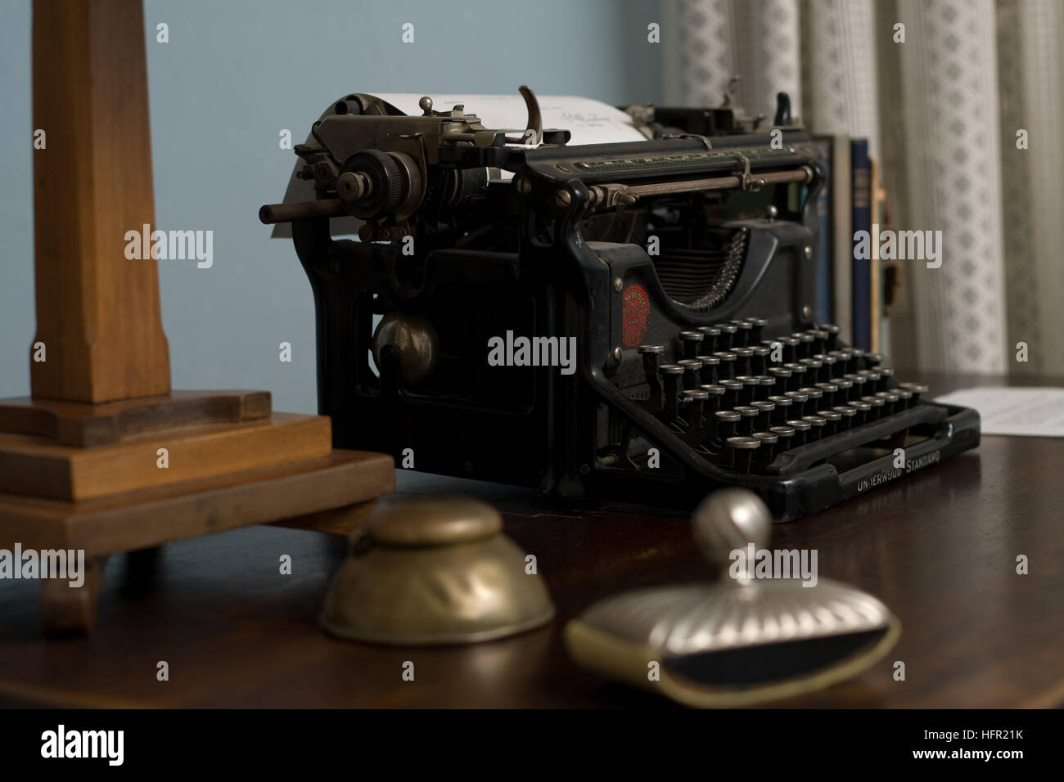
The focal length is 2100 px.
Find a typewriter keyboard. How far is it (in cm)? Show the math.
Position in the image: (770, 393)
Endpoints: (647, 385), (917, 404)
Apparent size = √((917 - 647)² + (404 - 385)²) = 271 px
Actual size ≈ 17.0 cm
Distance = focal length · actual size / apparent size = 2100 · 17.0 / 271 = 131.7 cm
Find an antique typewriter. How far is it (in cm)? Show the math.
Position in the image: (595, 311)
Endpoints: (259, 215), (978, 423)
Apparent size = √((978 - 259)² + (423 - 215)²) = 748 px
Actual size ≈ 46.1 cm
Distance = focal length · actual size / apparent size = 2100 · 46.1 / 748 = 129.4 cm
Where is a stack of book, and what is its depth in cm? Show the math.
Position in the image: (840, 241)
Endpoints: (844, 135), (857, 346)
Apparent size = √((857 - 844)² + (346 - 135)²) = 211 px
Actual size ≈ 18.6 cm
Distance = focal length · actual size / apparent size = 2100 · 18.6 / 211 = 185.1 cm
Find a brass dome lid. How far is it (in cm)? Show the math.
Position in the image: (433, 577)
Endpoints: (333, 580), (539, 576)
Apparent size = √((539 - 333)² + (580 - 576)²) = 206 px
Actual size ≈ 9.7 cm
Distance = focal length · actual size / apparent size = 2100 · 9.7 / 206 = 98.9 cm
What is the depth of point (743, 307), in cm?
140.1
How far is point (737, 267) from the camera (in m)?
1.424
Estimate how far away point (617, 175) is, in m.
1.282
